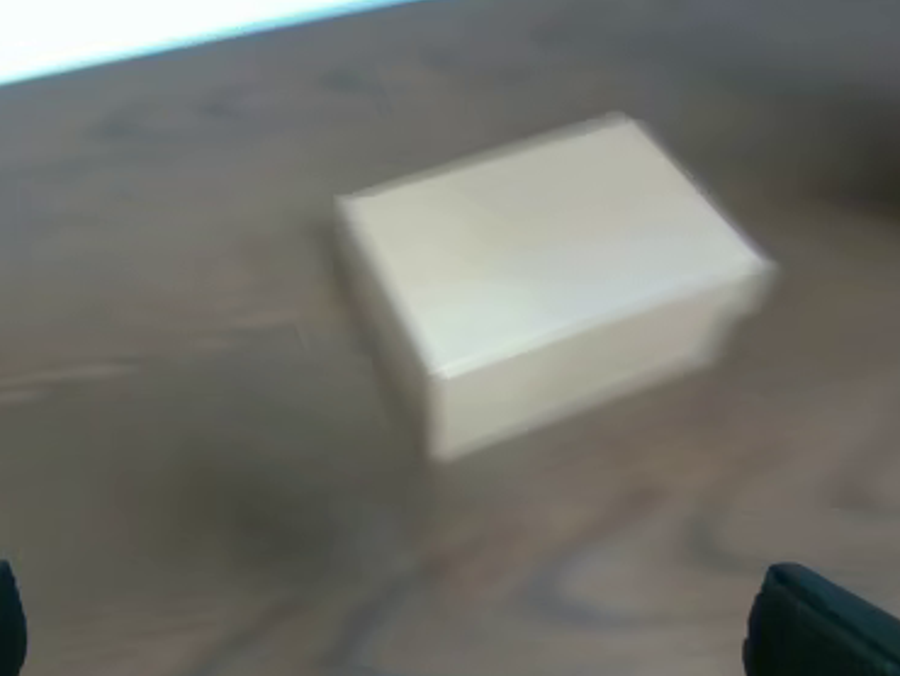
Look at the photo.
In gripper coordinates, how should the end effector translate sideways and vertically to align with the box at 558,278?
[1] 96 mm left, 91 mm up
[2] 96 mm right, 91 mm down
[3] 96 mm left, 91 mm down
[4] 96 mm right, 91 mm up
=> [2] 96 mm right, 91 mm down
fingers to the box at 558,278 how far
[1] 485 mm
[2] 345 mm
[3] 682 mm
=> [2] 345 mm
